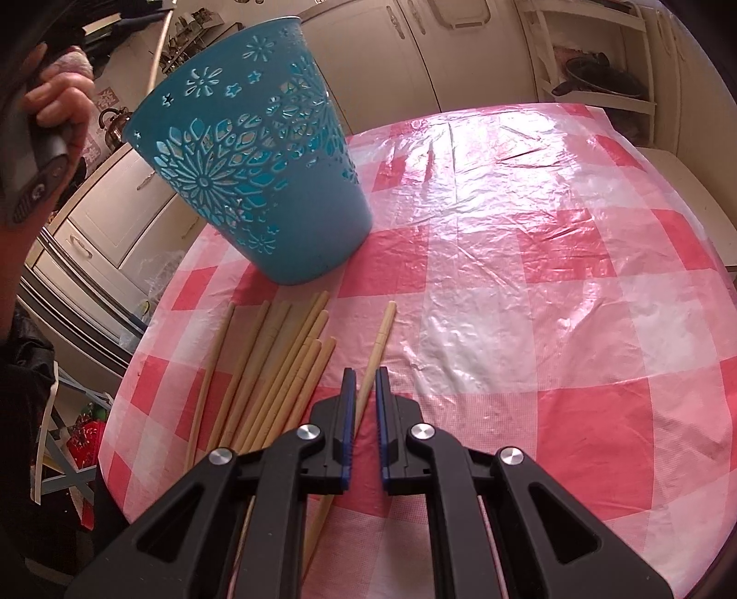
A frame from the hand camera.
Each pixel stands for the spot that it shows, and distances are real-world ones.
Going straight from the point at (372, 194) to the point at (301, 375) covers 16 cm.
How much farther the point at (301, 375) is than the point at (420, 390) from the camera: 3 cm.
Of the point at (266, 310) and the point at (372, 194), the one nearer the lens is the point at (266, 310).
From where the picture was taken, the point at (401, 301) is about 15 cm away.
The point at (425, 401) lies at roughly 12 cm from the camera.
